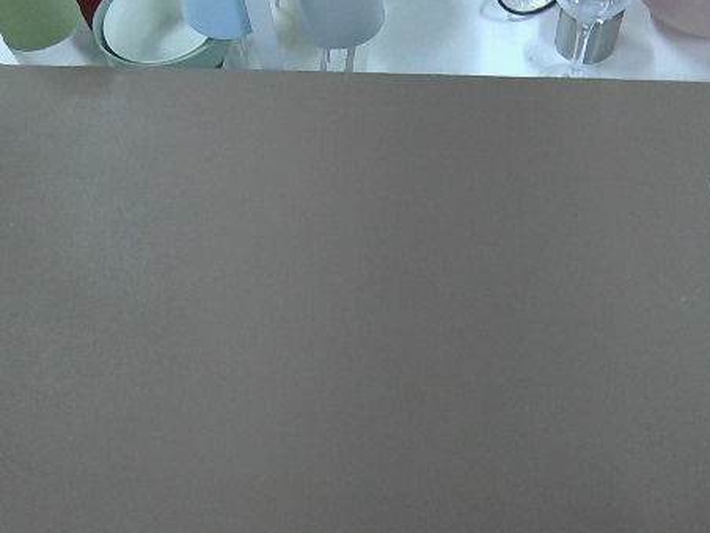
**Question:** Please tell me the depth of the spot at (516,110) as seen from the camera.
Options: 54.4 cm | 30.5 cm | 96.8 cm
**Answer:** 54.4 cm

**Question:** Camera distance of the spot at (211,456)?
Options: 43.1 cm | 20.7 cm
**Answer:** 43.1 cm

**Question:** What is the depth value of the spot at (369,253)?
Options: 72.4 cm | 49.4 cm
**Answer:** 49.4 cm

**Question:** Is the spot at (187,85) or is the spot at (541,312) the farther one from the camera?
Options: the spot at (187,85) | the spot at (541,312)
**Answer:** the spot at (187,85)

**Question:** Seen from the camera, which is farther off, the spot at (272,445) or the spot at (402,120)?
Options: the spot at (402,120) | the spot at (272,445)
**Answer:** the spot at (402,120)

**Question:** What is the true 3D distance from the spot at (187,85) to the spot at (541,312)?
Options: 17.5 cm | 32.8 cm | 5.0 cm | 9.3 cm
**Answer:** 32.8 cm

